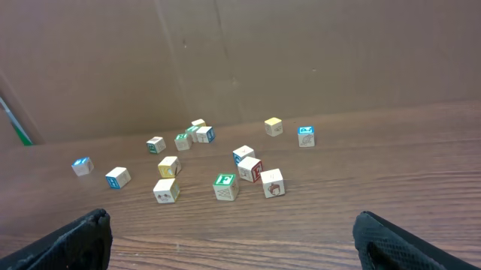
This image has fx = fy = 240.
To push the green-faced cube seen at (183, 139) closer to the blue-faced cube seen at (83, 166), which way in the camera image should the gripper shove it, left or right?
left
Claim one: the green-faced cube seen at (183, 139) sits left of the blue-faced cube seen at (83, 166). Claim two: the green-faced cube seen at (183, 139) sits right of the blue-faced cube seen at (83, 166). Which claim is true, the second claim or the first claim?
the second claim
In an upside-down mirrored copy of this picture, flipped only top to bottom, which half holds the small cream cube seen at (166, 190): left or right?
left
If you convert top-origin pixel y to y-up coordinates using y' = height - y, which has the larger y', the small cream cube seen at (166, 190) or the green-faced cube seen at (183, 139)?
the green-faced cube
